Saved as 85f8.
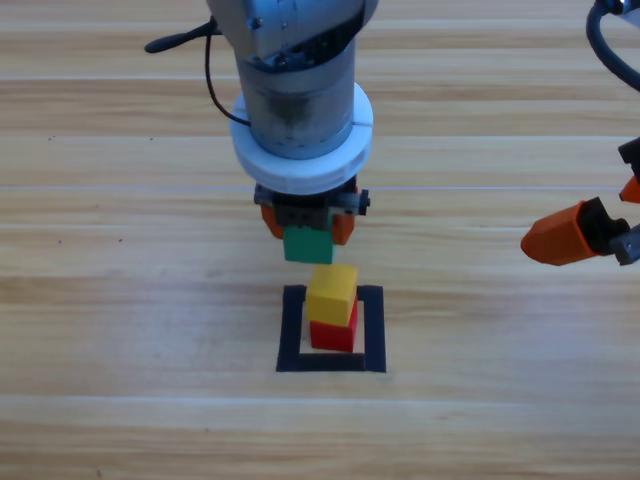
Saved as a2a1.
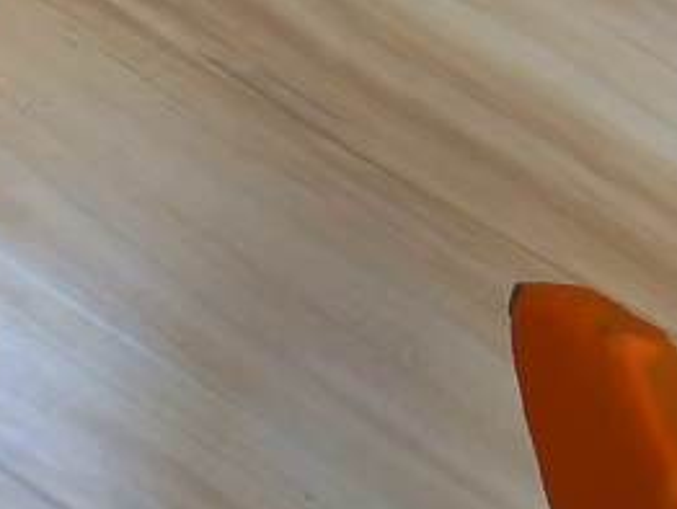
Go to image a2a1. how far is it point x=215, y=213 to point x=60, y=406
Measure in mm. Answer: The distance is about 85 millimetres.
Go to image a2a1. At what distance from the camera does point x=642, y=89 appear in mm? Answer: About 376 millimetres.
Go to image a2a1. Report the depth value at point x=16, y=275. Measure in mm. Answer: I'd estimate 336 millimetres.
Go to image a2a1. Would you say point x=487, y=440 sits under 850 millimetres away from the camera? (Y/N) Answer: Y
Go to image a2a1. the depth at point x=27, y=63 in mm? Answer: Looks like 340 millimetres.
